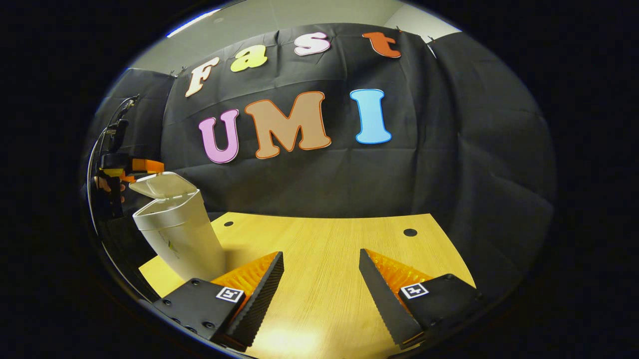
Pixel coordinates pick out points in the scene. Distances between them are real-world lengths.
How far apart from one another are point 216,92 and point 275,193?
75.8 centimetres

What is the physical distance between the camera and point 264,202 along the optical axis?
2.736 ft

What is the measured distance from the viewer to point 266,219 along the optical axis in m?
0.778

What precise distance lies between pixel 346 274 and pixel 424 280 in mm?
348

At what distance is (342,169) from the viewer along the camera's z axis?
71.9 cm

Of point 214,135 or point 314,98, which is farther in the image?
point 214,135

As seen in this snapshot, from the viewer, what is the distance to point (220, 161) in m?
0.765

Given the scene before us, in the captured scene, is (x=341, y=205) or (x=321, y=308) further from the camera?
(x=341, y=205)

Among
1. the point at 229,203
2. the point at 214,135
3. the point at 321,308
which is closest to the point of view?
the point at 321,308

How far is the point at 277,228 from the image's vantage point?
0.683m

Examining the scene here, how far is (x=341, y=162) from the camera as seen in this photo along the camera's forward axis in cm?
71.0

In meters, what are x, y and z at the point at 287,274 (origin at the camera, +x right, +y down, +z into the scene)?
(-0.076, 0.249, 0.400)

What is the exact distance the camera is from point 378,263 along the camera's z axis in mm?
117

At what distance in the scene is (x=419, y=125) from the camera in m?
0.591

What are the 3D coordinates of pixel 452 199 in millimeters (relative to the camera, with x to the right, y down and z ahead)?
(766, 24, 678)

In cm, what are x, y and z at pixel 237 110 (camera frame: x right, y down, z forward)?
(-39.2, -48.8, 66.1)

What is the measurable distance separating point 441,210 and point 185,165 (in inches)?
62.20

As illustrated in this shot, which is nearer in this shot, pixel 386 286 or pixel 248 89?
pixel 386 286

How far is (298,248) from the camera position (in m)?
0.528

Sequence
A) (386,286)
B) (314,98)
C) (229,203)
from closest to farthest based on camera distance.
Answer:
(386,286) < (314,98) < (229,203)

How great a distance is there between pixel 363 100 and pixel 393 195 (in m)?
0.516

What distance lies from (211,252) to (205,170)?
66.4cm

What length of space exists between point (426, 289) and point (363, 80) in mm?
846
